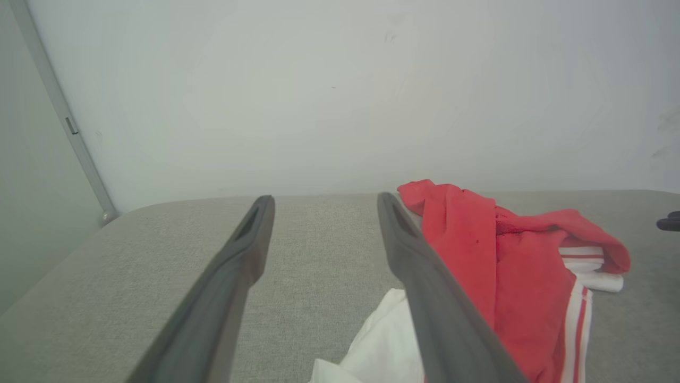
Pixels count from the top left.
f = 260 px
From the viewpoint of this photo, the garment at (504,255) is 248 mm away.
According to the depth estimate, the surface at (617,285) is 251 mm from the camera.
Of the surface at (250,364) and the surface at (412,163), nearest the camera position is the surface at (250,364).
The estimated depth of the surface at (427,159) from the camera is 603 mm.
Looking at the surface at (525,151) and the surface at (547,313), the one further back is the surface at (525,151).
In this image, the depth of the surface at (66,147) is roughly 515 mm.
